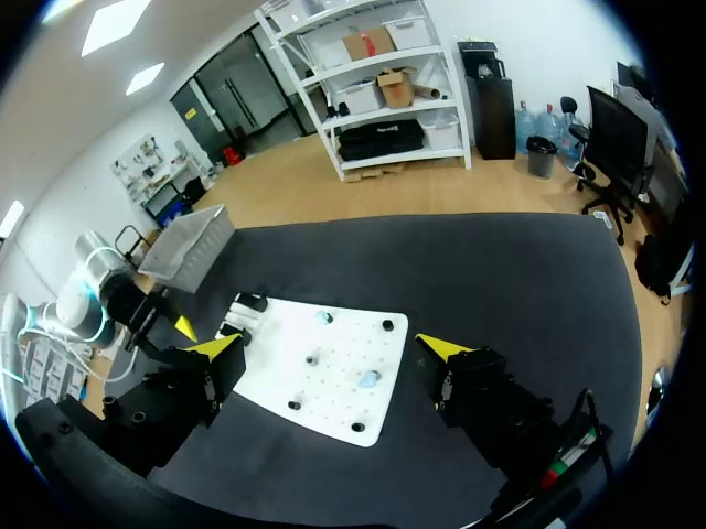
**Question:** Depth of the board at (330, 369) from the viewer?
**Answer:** about 25.2 centimetres

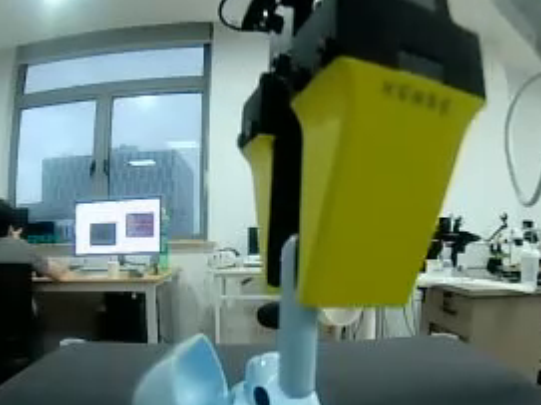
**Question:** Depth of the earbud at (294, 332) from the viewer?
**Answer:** about 7.3 centimetres

